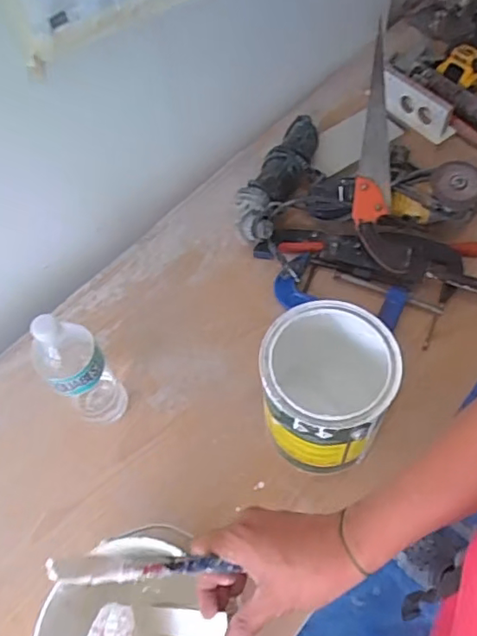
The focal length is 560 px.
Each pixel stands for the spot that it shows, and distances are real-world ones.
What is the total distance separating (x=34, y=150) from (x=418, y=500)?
61.18 inches

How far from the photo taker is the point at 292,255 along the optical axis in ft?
3.187

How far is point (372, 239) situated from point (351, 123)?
0.333 m

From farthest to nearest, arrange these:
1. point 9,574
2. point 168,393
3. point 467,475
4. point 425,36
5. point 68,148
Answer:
point 68,148 → point 425,36 → point 168,393 → point 9,574 → point 467,475

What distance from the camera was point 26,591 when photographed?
2.429 ft

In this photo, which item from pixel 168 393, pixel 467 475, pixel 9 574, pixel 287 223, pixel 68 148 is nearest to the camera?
pixel 467 475

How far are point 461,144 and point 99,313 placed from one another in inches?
29.94

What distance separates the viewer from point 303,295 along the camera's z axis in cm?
91.7

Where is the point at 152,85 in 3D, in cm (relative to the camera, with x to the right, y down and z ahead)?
(-19.7, -53.7, 128.0)

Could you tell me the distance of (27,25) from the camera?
0.692m

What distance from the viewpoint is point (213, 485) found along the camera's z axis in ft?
2.618

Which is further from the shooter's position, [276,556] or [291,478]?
[291,478]

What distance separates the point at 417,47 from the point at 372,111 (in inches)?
16.43

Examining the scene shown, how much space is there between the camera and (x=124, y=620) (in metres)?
0.545

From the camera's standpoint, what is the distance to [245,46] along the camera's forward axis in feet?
3.712

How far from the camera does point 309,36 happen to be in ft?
3.943

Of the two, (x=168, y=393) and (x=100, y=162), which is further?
(x=100, y=162)

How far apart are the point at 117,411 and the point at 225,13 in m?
0.715

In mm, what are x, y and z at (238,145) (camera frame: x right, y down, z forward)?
(-1, -488, 1564)

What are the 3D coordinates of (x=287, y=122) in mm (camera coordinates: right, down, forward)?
(98, -392, 1102)

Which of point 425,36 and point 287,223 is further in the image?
point 425,36

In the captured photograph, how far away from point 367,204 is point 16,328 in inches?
33.77

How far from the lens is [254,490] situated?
0.795m
